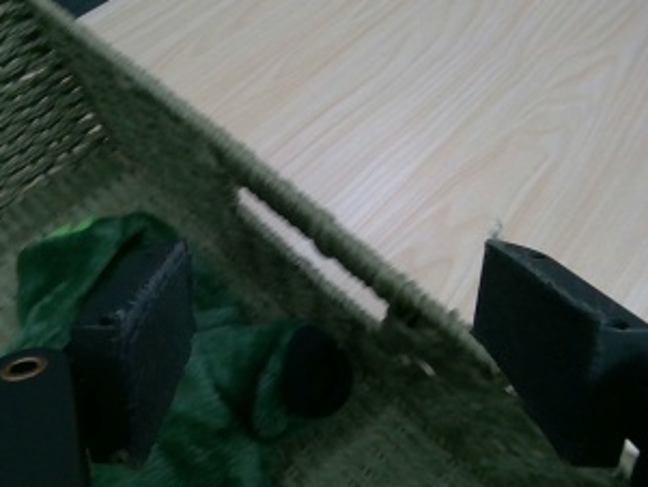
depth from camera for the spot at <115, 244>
That's 224 mm.
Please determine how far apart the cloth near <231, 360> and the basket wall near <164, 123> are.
It's about 101 mm.
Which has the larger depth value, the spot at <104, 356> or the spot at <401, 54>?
The spot at <401, 54> is the farther one.
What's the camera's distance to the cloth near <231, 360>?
The camera is 180 mm from the cloth near <231, 360>.
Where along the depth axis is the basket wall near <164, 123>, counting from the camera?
Depth: 191 mm.
